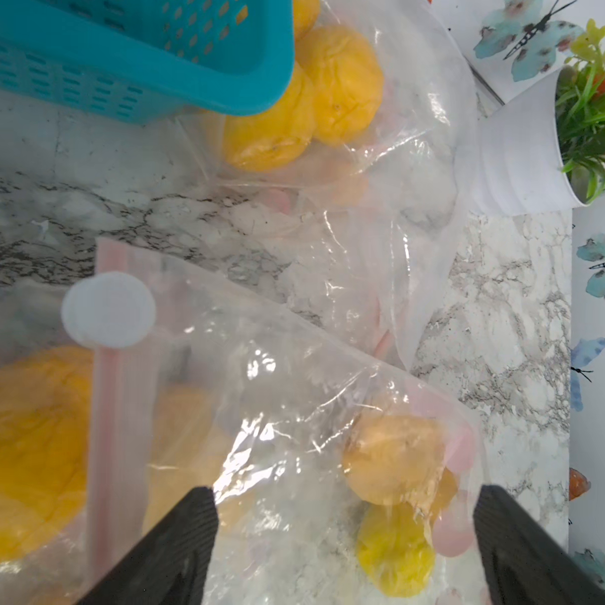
Prompt: In gripper terms, how much left/right and up/down until the tool tip points at the bag located at (334, 530) in centimeters? Answer in a sentence.
Response: Lining the jaws up with the bag located at (334, 530) requires a translation of 0.5 cm left and 18.6 cm down.

Prompt: how far forward must the claw go to be level with the bag located at (334, 530)
In centimeters, please. Answer in a sentence.
Response: The forward distance from the fingertips along the gripper's pointing direction to the bag located at (334, 530) is 10.6 cm.

